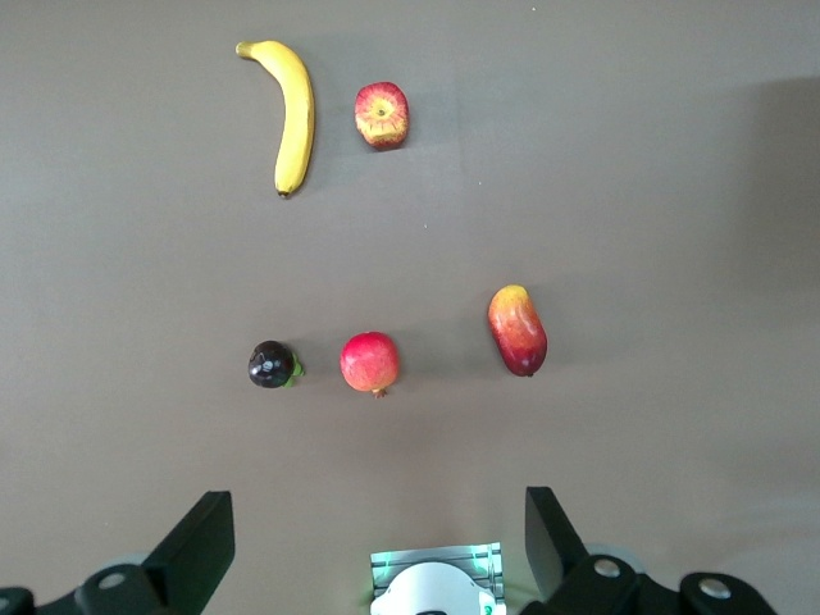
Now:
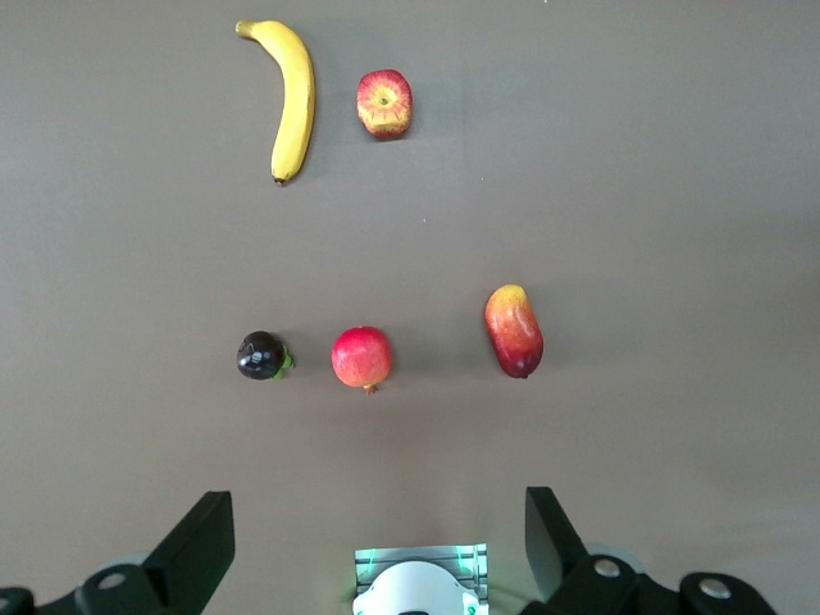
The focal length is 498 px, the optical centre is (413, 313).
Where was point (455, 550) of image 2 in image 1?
[469, 550]
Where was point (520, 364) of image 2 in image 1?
[525, 362]
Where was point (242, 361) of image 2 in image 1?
[254, 371]
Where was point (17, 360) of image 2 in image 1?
[36, 379]
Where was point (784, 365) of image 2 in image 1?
[787, 354]
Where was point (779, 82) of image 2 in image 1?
[766, 76]
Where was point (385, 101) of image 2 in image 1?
[382, 113]
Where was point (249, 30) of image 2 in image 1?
[248, 50]
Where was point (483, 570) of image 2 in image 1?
[498, 569]
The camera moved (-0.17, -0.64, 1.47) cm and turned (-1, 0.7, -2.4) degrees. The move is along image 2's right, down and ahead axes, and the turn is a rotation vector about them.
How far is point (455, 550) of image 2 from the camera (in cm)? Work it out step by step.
Match in image 1: (469, 550)
Lens distortion: small
Without the rotation = (469, 550) rotated by (1, -0.7, 2.4) degrees = (453, 541)
Shift in y = 541 - 550 = -9 px, too small to triangulate
Depth ≈ 73.4 cm
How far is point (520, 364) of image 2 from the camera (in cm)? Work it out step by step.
Match in image 1: (525, 362)
Lens distortion: small
Without the rotation = (525, 362) rotated by (1, -0.7, 2.4) degrees = (516, 358)
Shift in y = 358 - 364 = -6 px, too small to triangulate
Depth ≈ 62.1 cm
